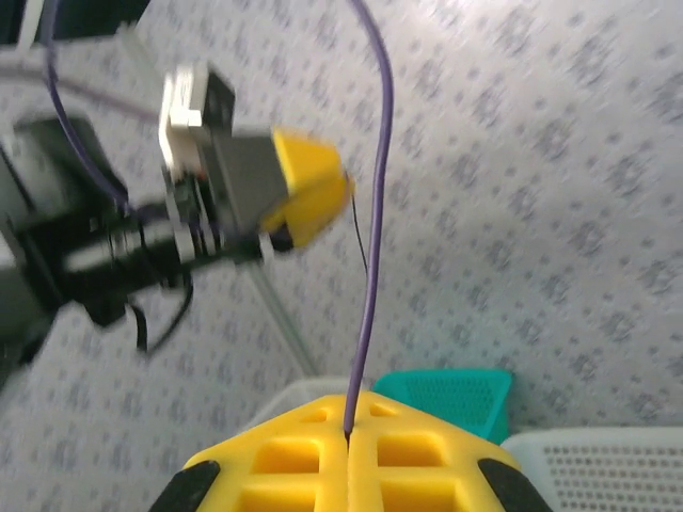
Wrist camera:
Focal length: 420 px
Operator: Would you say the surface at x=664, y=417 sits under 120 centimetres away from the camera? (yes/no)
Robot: yes
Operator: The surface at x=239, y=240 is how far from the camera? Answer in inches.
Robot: about 9.2 inches
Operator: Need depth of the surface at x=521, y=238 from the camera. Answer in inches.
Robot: about 22.2 inches
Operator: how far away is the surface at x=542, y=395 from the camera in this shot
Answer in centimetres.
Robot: about 65.9 centimetres
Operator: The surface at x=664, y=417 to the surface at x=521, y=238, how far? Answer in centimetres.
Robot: about 30.9 centimetres
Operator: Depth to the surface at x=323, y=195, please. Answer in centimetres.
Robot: about 28.1 centimetres
